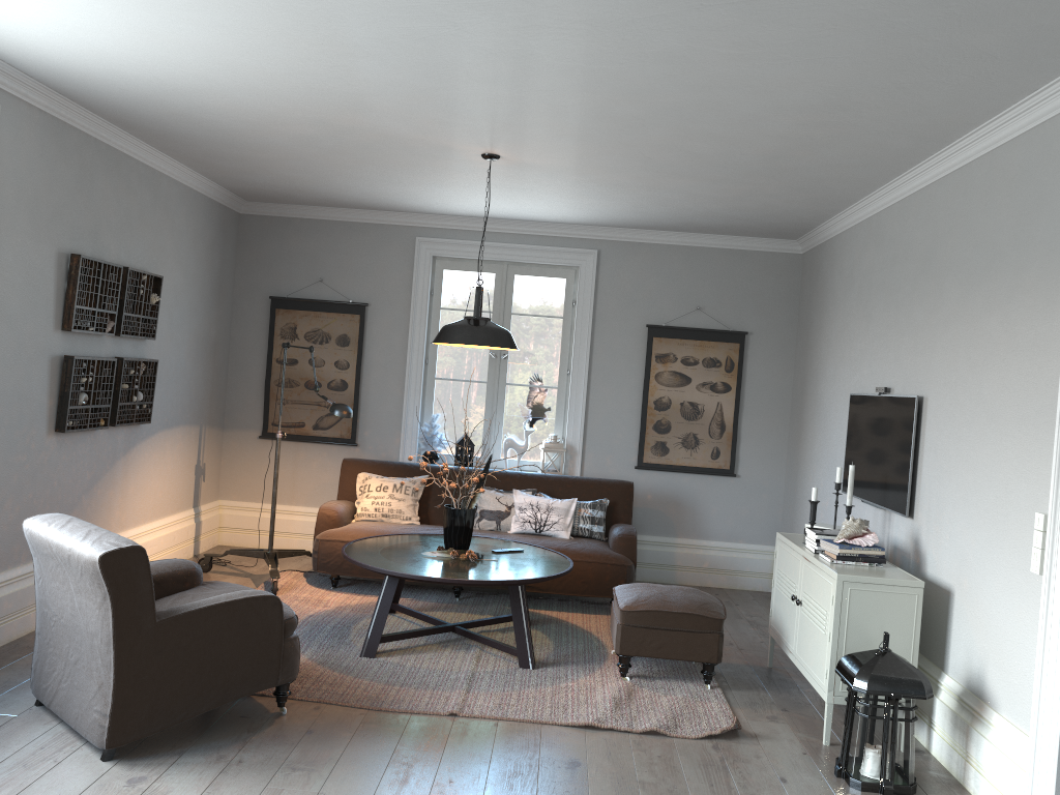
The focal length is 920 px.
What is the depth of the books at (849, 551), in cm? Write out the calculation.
Edges: (822, 549), (884, 556)
Real size ~ 29.9 cm
Apparent size = sqrt((884 - 822)**2 + (556 - 549)**2) = 62 px
Distance = focal length * real size / apparent size = 920 * 29.9 / 62 = 443.7 cm
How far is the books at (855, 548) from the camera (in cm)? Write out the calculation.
Edges: (820, 544), (884, 551)
Real size ~ 31.1 cm
Apparent size = sqrt((884 - 820)**2 + (551 - 544)**2) = 64 px
Distance = focal length * real size / apparent size = 920 * 31.1 / 64 = 447.1 cm
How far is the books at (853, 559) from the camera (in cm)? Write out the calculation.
Edges: (821, 557), (886, 561)
Real size ~ 30.9 cm
Apparent size = sqrt((886 - 821)**2 + (561 - 557)**2) = 65 px
Distance = focal length * real size / apparent size = 920 * 30.9 / 65 = 437.4 cm
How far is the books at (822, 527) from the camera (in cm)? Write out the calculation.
Edges: (805, 524), (837, 529)
Real size ~ 17.8 cm
Apparent size = sqrt((837 - 805)**2 + (529 - 524)**2) = 32 px
Distance = focal length * real size / apparent size = 920 * 17.8 / 32 = 511.8 cm
